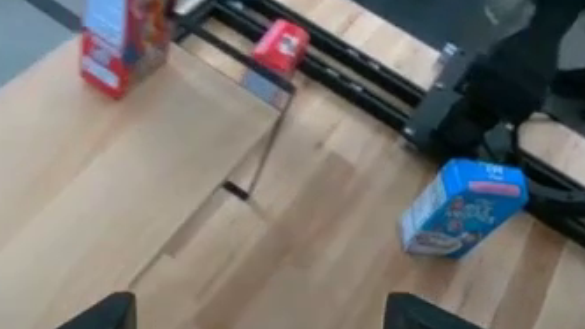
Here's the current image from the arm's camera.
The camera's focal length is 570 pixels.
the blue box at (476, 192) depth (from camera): 554 mm
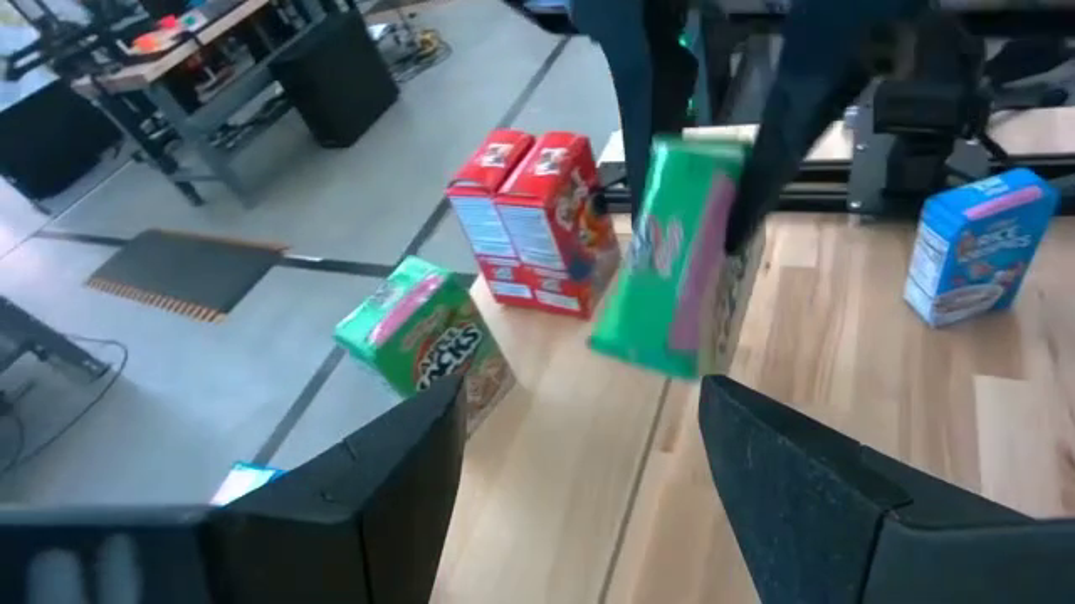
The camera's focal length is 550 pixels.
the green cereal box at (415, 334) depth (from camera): 318 mm
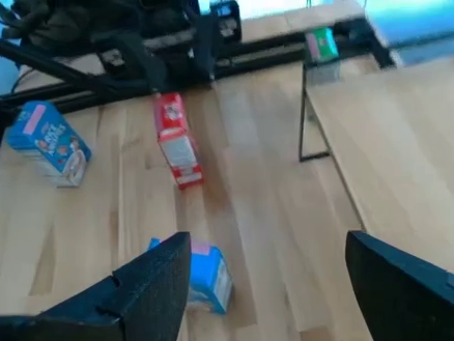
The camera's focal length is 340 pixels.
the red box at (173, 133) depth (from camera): 428 mm
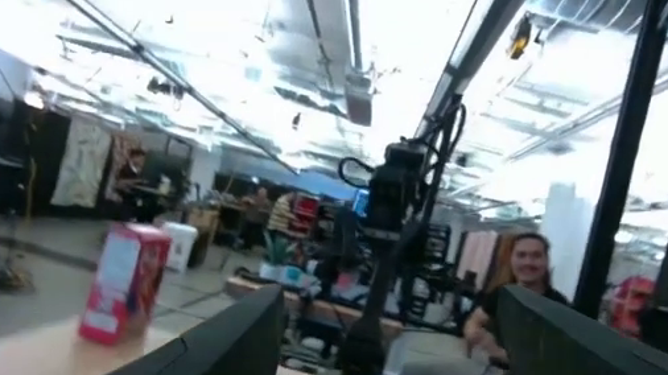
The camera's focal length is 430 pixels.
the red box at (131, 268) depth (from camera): 460 mm
